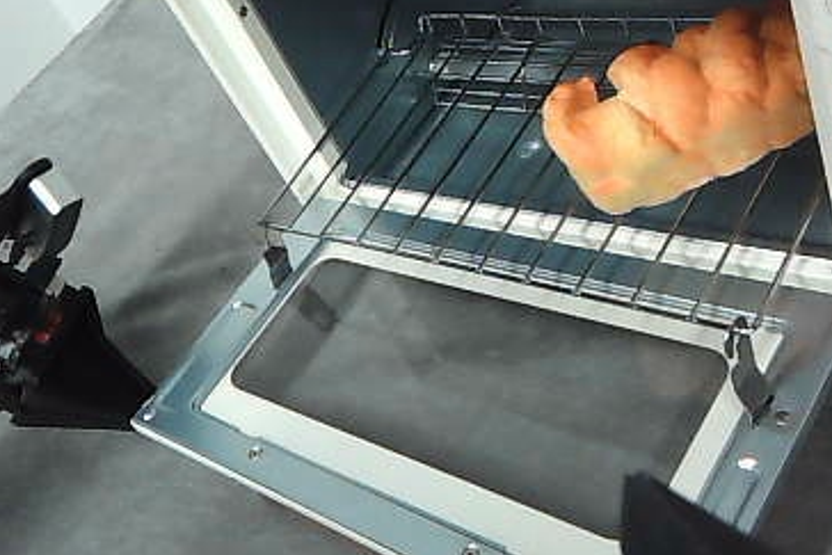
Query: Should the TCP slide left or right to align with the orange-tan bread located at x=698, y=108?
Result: Right
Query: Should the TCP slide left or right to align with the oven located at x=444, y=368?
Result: Right
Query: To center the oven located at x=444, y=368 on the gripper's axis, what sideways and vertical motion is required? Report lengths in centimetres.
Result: Right by 7.0 centimetres and down by 16.1 centimetres
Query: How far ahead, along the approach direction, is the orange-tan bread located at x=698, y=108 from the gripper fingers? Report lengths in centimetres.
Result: 25.2 centimetres
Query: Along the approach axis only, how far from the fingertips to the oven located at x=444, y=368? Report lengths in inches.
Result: 13.8 inches
